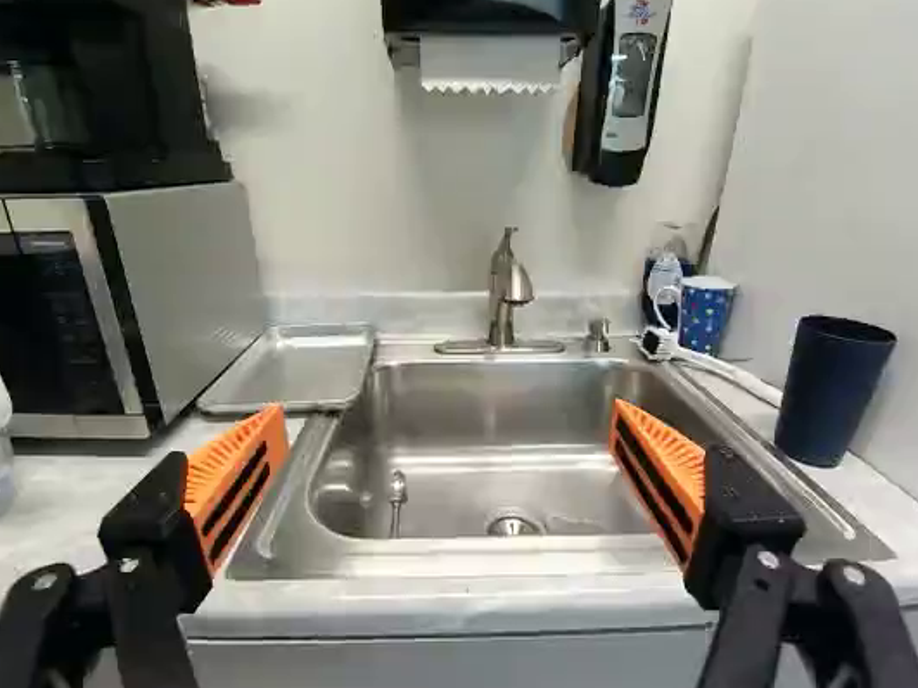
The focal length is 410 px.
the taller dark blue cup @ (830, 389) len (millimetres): 182
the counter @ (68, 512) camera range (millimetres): 440
